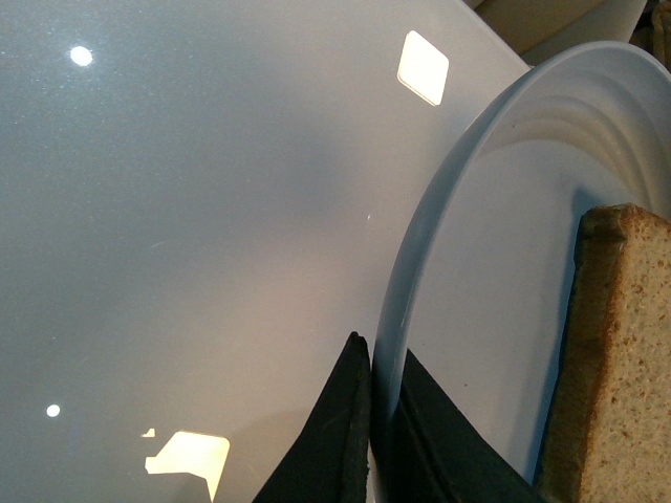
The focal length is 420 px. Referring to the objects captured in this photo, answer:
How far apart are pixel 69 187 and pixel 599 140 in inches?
12.74

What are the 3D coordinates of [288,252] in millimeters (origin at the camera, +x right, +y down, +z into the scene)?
(-43, -5, 391)

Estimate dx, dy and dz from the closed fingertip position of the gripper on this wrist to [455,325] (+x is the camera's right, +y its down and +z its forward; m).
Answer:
(0.027, -0.001, 0.021)

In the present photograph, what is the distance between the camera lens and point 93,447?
0.289m

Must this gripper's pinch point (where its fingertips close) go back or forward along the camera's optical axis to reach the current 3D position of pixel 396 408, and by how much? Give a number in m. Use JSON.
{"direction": "back", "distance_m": 0.025}

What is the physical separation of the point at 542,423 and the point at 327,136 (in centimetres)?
34.7

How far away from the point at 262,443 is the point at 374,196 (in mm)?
267

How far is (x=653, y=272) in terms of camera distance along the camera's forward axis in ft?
0.492

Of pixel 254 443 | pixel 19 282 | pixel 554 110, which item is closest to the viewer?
pixel 554 110

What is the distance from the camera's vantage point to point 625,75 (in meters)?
0.138

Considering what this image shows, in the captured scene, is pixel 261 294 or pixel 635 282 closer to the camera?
pixel 635 282

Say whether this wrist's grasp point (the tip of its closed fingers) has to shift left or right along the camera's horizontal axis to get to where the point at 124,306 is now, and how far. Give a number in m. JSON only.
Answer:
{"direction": "left", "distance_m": 0.165}

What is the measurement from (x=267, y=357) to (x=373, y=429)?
294 millimetres

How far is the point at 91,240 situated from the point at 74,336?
6.9 cm

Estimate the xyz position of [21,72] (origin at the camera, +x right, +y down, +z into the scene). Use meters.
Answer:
(-0.218, -0.128, 0.289)

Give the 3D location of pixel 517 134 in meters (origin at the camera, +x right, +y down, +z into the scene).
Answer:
(0.058, -0.039, 0.133)

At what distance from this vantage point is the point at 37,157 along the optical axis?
0.289 m

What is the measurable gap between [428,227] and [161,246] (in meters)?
0.290

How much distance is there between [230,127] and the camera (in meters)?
0.374

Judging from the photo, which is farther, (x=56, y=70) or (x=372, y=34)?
(x=372, y=34)

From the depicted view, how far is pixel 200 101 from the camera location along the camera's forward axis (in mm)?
361

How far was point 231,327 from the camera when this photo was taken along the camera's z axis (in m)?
0.352

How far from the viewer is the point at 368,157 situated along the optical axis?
1.494 feet

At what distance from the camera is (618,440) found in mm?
138

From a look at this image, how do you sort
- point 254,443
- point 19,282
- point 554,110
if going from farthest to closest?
point 254,443
point 19,282
point 554,110

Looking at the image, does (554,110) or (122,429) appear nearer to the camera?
(554,110)

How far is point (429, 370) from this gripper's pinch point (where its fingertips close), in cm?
2.6
